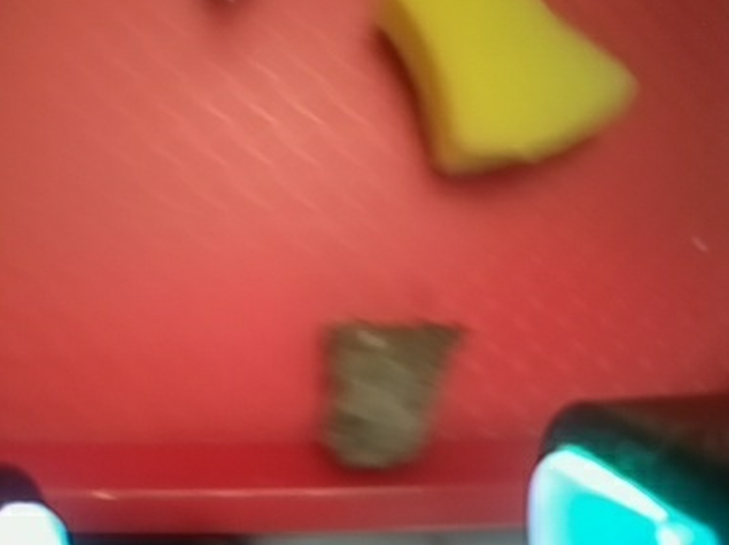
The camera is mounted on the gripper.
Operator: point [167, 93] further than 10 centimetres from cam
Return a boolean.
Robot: true
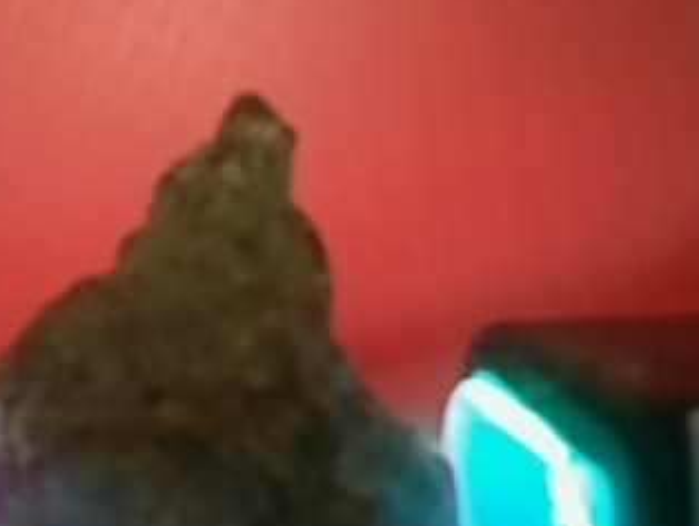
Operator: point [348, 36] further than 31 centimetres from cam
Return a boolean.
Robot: false
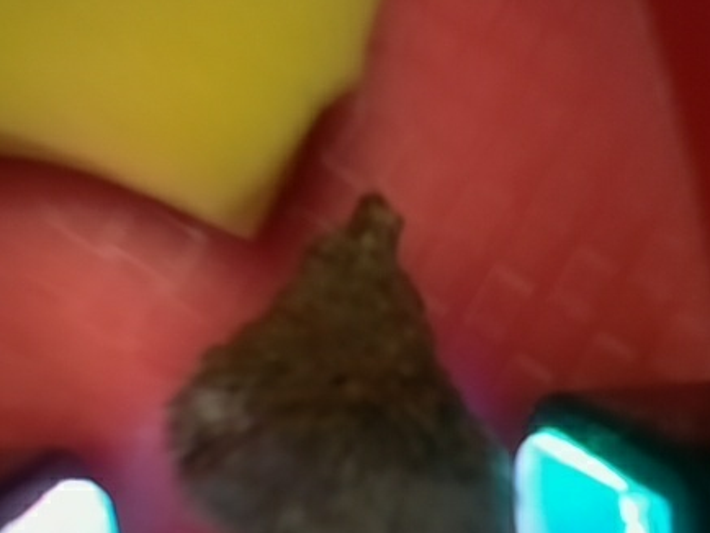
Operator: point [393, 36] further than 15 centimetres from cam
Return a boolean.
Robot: false
